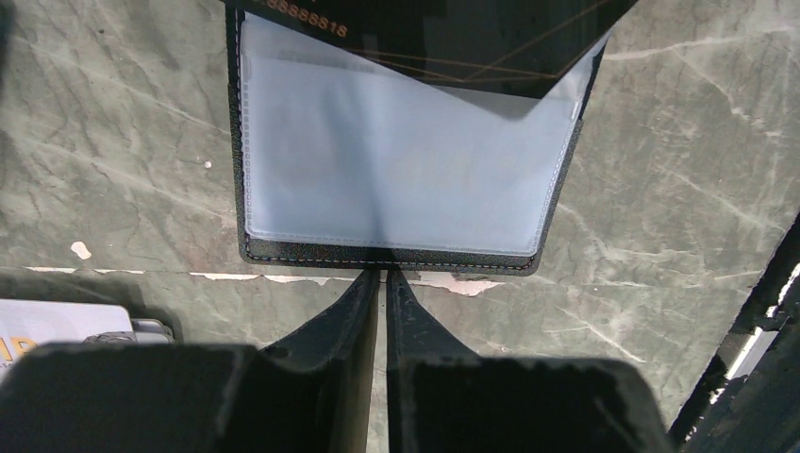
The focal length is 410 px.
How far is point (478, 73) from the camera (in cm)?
10.4
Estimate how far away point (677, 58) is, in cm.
11.8
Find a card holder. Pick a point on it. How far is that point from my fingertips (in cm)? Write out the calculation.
Where the fingertips would meet: at (382, 276), depth ≈ 14.9 cm
Card holder: at (398, 172), depth ≈ 11.9 cm
Forward = object depth − fingertip depth = 11.9 − 14.9 = -3.0 cm
Right of the fingertips ≈ 0.6 cm
Down from the fingertips ≈ -3.4 cm
Distance = √(forward² + right² + down²) = √((-3.0)² + 0.6² + (-3.4)²) = 4.6 cm
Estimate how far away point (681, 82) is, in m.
0.12
